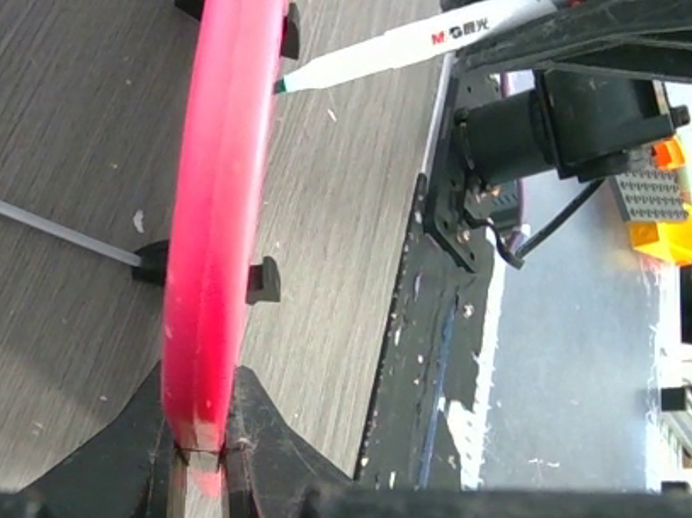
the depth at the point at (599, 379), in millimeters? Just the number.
768
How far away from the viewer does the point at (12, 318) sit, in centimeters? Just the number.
26.4
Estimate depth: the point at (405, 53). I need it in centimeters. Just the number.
20.2
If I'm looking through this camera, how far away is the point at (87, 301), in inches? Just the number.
11.6
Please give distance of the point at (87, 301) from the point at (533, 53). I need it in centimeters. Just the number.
19.2
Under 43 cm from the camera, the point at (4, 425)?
yes
